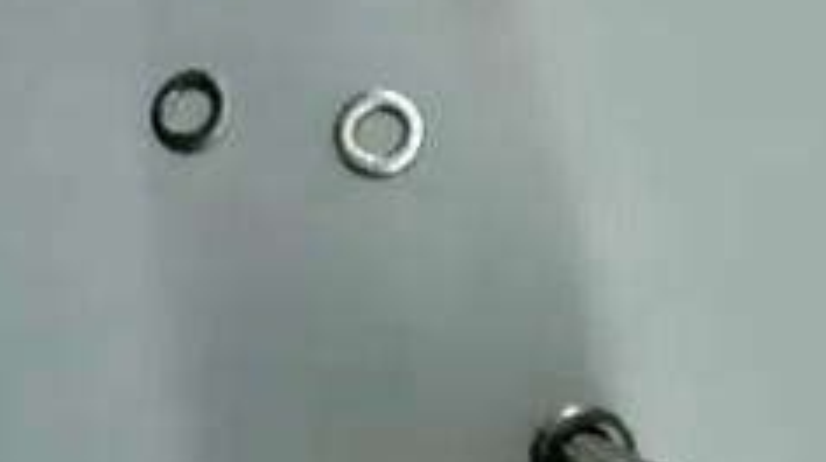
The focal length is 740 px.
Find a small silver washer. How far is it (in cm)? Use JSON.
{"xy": [376, 166], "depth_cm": 15.4}
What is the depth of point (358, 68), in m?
0.16
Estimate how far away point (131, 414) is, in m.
0.14
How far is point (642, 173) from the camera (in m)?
0.16
